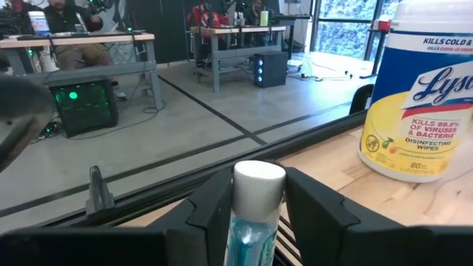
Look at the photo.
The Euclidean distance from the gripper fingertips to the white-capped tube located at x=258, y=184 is 1.5 cm.
